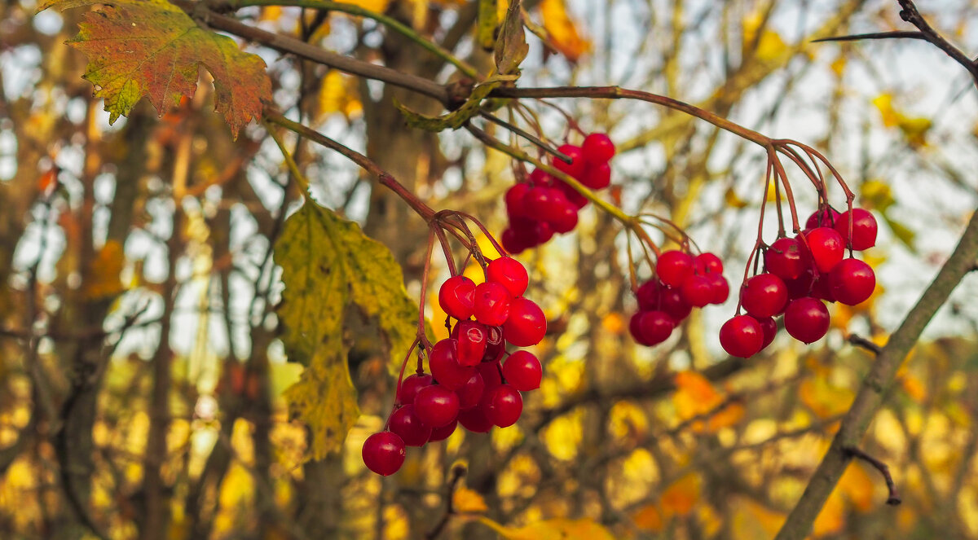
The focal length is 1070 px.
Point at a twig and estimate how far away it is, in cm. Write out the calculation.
Location: (879, 467)
Edge pixels: (852, 446), (901, 501)
Size in pixels = √((901 - 852)² + (501 - 446)²) = 74 px
Real size ≈ 1.6 cm
Distance = focal length × real size / size in pixels = 1070 × 1.6 / 74 = 23.1 cm
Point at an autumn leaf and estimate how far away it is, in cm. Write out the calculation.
Location: (326, 312)
Edge pixels: (329, 451), (336, 214)
Size in pixels = √((336 - 329)² + (451 - 214)²) = 237 px
Real size ≈ 5.6 cm
Distance = focal length × real size / size in pixels = 1070 × 5.6 / 237 = 25.3 cm
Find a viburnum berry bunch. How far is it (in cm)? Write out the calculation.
Location: (466, 364)
Edge pixels: (390, 473), (527, 276)
Size in pixels = √((527 - 390)² + (473 - 276)²) = 240 px
Real size ≈ 4.6 cm
Distance = focal length × real size / size in pixels = 1070 × 4.6 / 240 = 20.5 cm
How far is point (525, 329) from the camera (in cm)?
20.1
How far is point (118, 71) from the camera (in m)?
0.21
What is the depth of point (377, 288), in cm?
25.1
